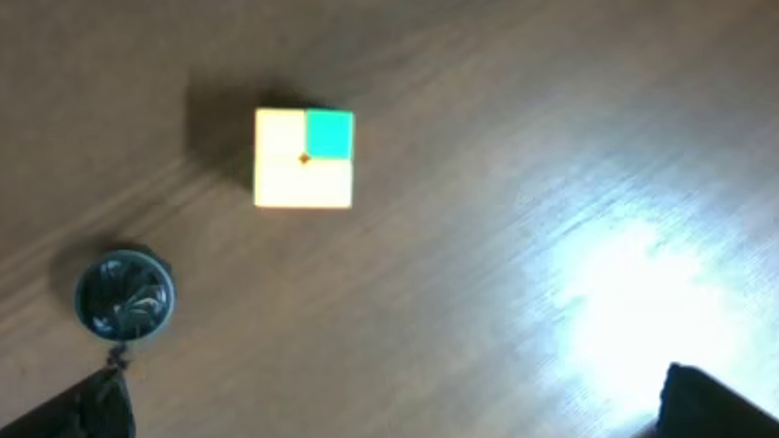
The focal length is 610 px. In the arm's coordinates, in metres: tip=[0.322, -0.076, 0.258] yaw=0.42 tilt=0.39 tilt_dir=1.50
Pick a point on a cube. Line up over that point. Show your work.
Cube: at (304, 135)
Spot straight below the gripper: (300, 211)
Gap right in the image ≈ 0.002 m
Gap up in the image ≈ 0.039 m
Image right, in the arm's axes = (cos(yaw), sin(yaw)) = (cos(0.42), sin(0.42)) = (0.913, 0.408)
Image up, in the arm's axes = (-sin(yaw), cos(yaw)) = (-0.408, 0.913)
Move = gap right * image right + gap up * image up = 0.002 * (0.913, 0.408) + 0.039 * (-0.408, 0.913) = (-0.014, 0.036) m
Target = tip + move = (0.322, -0.076) + (-0.014, 0.036) = (0.308, -0.040) m
Length of the move = sqrt((-0.014)^2 + 0.036^2) = 0.039 m
Lined up already (within 0.02 m)? 0.039 >= 0.02, so no
